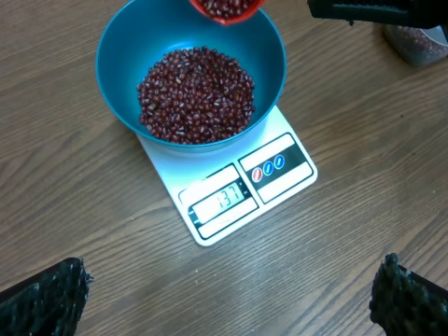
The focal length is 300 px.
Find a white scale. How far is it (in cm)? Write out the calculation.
Pixel: (227, 183)
Endpoints: (170, 193), (290, 127)
Apparent span = √((290 − 170)² + (193 − 127)²) = 137 px
Actual span ≈ 15.0 cm
Distance = focal length × actual span ÷ apparent span = 300 × 15.0 ÷ 137 = 32.8 cm
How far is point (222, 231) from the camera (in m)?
0.311
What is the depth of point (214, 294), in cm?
30.7
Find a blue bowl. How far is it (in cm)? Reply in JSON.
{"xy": [156, 27], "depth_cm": 31.4}
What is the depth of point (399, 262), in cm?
32.7
